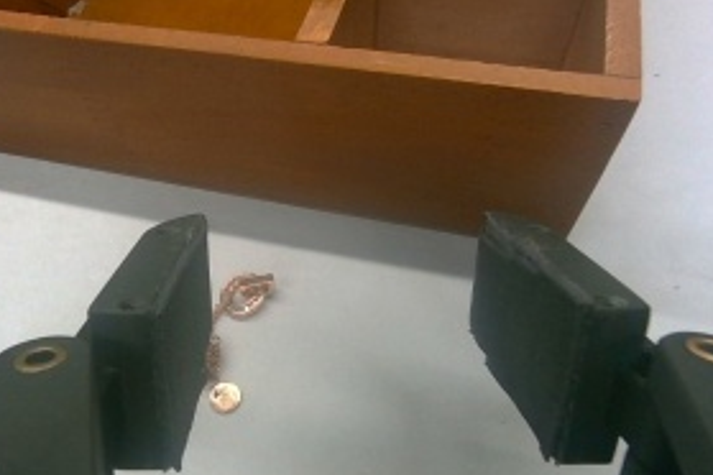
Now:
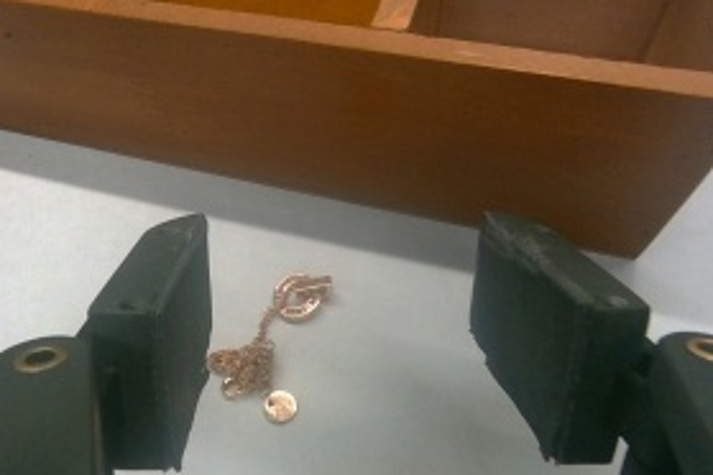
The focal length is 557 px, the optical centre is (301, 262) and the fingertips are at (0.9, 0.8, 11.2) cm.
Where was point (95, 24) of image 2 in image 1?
[44, 43]
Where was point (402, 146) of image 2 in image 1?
[334, 150]
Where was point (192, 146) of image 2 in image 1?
[145, 157]
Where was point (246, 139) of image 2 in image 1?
[193, 148]
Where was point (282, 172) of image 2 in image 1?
[229, 178]
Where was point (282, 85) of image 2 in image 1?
[219, 96]
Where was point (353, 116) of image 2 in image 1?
[287, 123]
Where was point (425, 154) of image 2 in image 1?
[356, 157]
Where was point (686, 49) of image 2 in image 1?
[588, 54]
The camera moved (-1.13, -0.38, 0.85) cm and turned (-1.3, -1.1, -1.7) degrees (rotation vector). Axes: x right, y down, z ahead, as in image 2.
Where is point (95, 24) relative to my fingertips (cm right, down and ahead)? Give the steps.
In image 1: (44, 43)
Lens distortion: small
With the camera's turn undone = (44, 43) rotated by (1.3, 1.1, 1.7) degrees = (61, 23)
Shift in x = 61 - 95 = -34 px
Pixels from centre = 61 - 301 = -240 px
Depth = (focal length × move right - pixels from centre × move ahead) / shift = (557 × (-1.13) - (-240) × 0.85) / (-34) = (-629.41 - (-204)) / (-34) = -425.41 / (-34) = 12.5 cm
Right of the camera = (x - centre x) × depth / focal length = (95 - 301) × 12.5 / 557 = -4.6 cm
Down from the camera = (y - centre y) × depth / focal length = (24 - 262) × 12.5 / 557 = -5.3 cm
Offset = (right, down, depth) - fingertips = (-4.6, -5.3, 12.5) - (0.9, 0.8, 11.2) = (-5.5, -6.1, 1.3) cm
Would closing now pinch that exact spot? no
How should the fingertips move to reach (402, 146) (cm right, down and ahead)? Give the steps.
In image 1: (334, 150)
Lens distortion: small
With the camera's turn undone = (334, 150) rotated by (1.3, 1.1, 1.7) degrees = (348, 138)
Shift in x = 348 - 402 = -54 px
Pixels from centre = 348 - 301 = 47 px
Depth = (focal length × move right - pixels from centre × move ahead) / shift = (557 × (-1.13) - 47 × 0.85) / (-54) = (-629.41 - 39.95) / (-54) = -669.36 / (-54) = 12.4 cm
Right of the camera = (x - centre x) × depth / focal length = (402 - 301) × 12.4 / 557 = 2.2 cm
Down from the camera = (y - centre y) × depth / focal length = (146 - 262) × 12.4 / 557 = -2.6 cm
Offset = (right, down, depth) - fingertips = (2.2, -2.6, 12.4) - (0.9, 0.8, 11.2) = (1.3, -3.4, 1.2) cm
Would closing now pinch that exact spot? no
